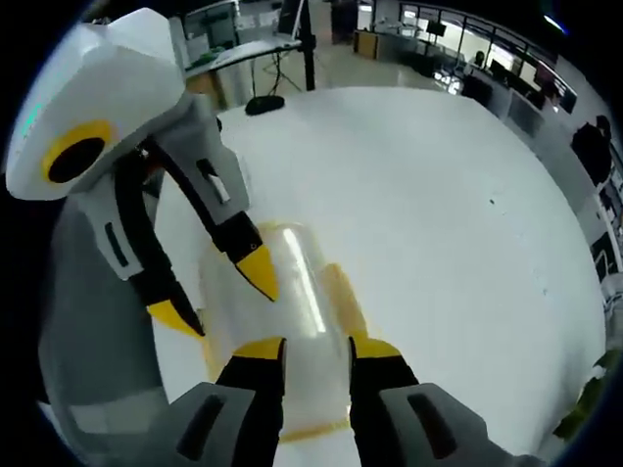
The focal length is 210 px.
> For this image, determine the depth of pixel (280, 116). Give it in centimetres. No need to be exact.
42 centimetres.
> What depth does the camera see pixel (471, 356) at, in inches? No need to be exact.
6 inches.
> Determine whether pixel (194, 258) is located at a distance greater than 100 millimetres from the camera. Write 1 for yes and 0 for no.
1
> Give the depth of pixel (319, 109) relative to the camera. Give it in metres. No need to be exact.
0.43 metres.
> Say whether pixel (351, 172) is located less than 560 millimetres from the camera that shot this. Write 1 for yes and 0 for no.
1
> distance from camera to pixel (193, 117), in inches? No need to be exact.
3 inches.
